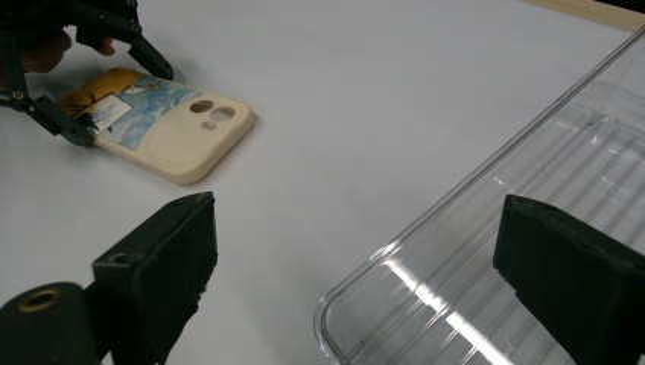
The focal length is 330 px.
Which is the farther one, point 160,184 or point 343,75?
point 343,75

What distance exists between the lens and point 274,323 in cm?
16.1

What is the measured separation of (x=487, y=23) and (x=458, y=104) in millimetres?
118

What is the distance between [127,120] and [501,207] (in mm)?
267

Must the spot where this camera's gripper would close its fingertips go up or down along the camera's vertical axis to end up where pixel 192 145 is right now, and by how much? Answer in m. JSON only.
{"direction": "up", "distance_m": 0.033}

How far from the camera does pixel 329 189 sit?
206mm

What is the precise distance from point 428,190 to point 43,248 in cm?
23.8

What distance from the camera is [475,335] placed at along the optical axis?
148 millimetres

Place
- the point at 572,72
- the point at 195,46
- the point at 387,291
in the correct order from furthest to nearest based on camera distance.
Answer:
the point at 195,46, the point at 572,72, the point at 387,291

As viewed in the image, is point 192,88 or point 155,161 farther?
point 192,88

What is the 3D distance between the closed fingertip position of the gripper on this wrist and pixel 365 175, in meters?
0.100

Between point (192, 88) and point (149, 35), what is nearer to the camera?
point (192, 88)

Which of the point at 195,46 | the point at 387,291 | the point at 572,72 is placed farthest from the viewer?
the point at 195,46

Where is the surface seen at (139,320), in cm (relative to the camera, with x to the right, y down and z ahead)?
(-3.0, 2.3, 5.5)

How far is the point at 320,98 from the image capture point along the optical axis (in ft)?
0.855

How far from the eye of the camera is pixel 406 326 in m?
0.153

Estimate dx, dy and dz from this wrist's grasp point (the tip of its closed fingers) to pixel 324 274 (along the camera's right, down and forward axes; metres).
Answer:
(-0.007, 0.042, 0.061)

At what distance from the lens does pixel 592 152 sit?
0.202 metres

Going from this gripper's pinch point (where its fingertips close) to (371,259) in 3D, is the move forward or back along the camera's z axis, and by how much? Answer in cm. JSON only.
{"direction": "forward", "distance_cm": 6.2}

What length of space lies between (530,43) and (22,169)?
417 millimetres

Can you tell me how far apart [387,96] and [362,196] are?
95 millimetres

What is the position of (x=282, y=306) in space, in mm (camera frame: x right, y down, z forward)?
(-20, 63, 166)

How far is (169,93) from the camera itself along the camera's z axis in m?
0.267

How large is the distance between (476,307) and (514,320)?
16mm

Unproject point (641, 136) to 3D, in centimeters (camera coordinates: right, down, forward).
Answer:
(19.9, -2.9, 20.5)

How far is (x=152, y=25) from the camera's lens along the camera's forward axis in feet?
1.212

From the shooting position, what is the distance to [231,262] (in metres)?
0.183
